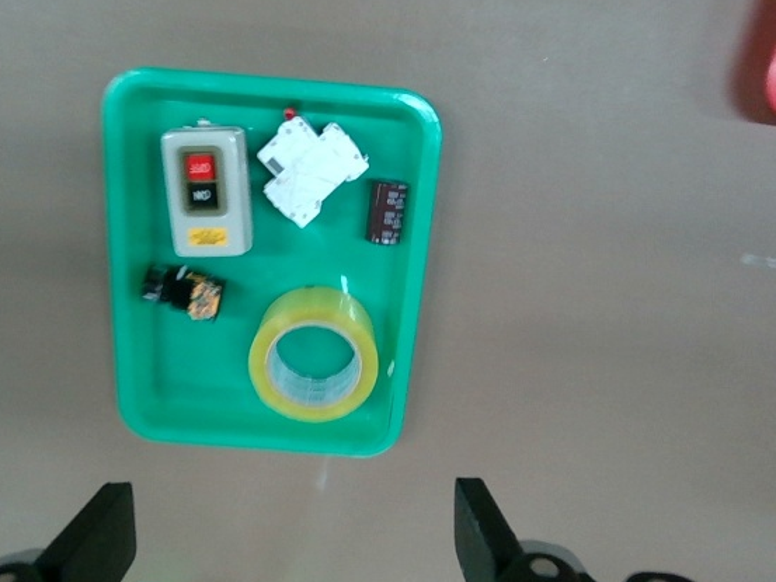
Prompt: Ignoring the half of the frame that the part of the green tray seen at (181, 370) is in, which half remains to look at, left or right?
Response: Right

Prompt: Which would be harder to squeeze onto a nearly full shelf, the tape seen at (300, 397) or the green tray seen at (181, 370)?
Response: The green tray

